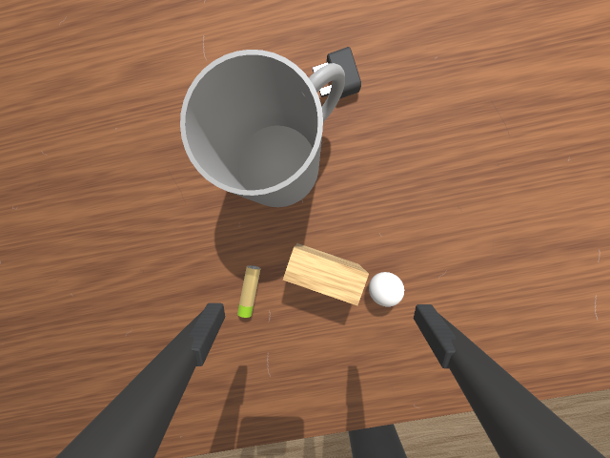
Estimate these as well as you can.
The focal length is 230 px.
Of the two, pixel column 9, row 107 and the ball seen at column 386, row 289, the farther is pixel column 9, row 107.
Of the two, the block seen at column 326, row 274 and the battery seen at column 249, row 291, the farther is the battery.
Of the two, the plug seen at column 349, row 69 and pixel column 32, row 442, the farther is pixel column 32, row 442.
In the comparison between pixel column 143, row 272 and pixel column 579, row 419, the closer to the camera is pixel column 143, row 272.
